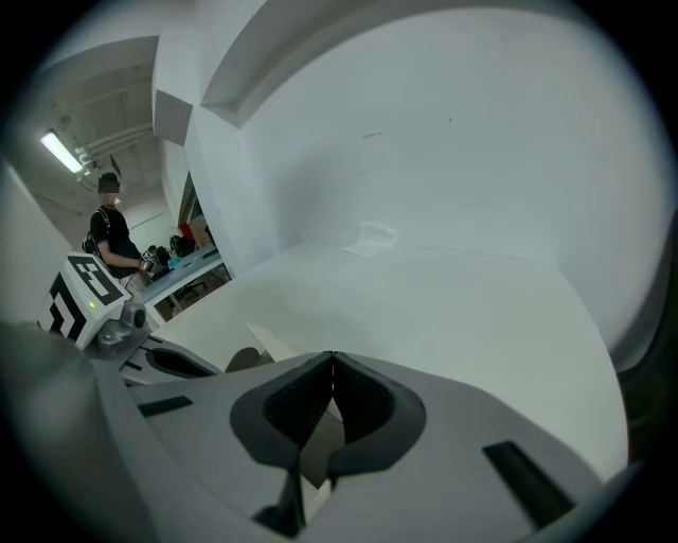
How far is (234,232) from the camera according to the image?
24.62 inches

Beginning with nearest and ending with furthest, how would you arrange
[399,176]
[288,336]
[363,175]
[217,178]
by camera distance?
[288,336] < [399,176] < [363,175] < [217,178]

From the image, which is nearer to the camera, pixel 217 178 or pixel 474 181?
pixel 474 181

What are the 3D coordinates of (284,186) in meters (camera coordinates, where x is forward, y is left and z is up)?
(0.544, 0.203, 0.323)

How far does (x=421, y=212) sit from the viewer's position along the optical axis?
1.105 ft

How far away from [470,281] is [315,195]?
480 mm

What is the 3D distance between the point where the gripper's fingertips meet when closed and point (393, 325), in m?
0.13

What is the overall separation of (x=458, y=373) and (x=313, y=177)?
0.56 metres

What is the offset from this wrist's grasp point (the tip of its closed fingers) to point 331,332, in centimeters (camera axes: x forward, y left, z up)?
(11.0, 0.3, -3.3)

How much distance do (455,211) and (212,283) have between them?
341.5cm

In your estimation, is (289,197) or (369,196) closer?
(369,196)

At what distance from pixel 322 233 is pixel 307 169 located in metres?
0.22

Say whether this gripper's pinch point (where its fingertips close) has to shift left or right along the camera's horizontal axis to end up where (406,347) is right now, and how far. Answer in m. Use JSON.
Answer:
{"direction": "right", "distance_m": 0.087}

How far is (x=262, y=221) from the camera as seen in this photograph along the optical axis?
71.3 cm

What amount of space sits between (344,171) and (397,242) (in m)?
0.24

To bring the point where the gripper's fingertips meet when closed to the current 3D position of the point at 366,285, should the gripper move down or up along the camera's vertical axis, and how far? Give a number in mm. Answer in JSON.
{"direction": "up", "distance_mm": 27}

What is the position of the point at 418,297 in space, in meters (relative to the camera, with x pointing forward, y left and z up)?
(0.236, -0.128, -0.041)

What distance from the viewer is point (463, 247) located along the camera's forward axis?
313 millimetres

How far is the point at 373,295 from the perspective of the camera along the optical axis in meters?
0.27

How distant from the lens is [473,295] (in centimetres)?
20.6

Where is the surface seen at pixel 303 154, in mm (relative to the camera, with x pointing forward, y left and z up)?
(429, 109, 367)

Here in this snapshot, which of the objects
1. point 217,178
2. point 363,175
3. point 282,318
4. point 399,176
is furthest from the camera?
point 217,178

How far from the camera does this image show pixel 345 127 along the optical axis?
0.32m

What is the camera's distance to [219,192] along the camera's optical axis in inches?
21.23

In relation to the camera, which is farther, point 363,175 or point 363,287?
point 363,175

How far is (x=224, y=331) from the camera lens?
25.1 cm

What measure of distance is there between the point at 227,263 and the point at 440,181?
106.3cm
